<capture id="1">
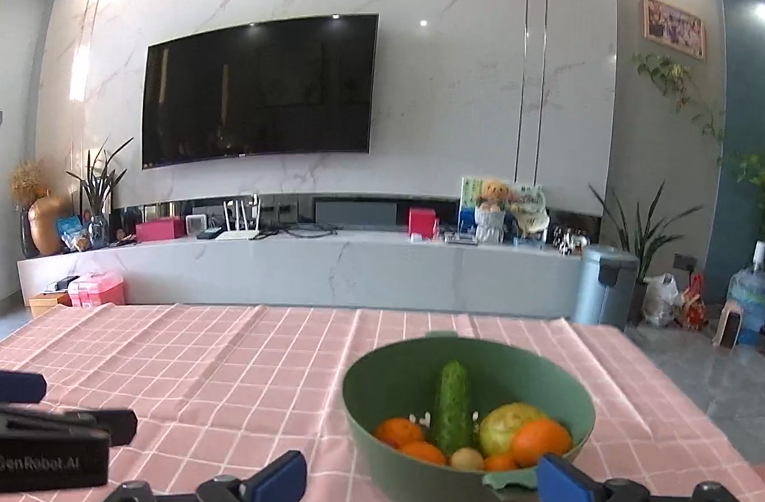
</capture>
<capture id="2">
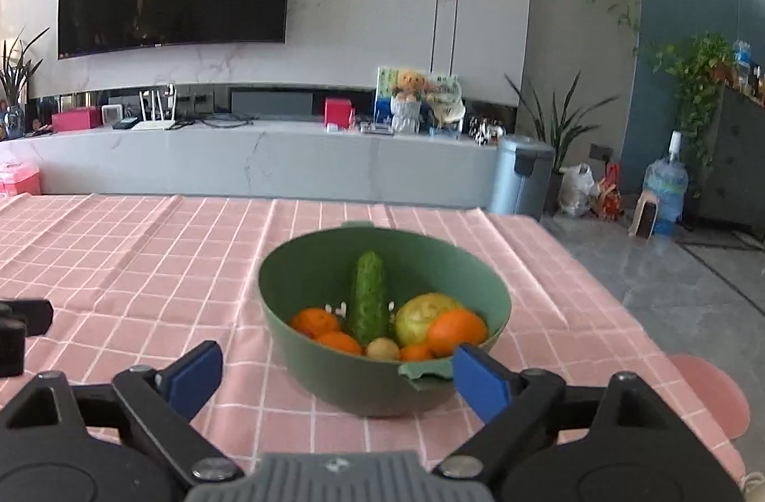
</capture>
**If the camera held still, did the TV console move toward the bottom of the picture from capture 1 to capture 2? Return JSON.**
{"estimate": "no"}

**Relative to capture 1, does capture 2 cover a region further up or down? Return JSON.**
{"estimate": "down"}

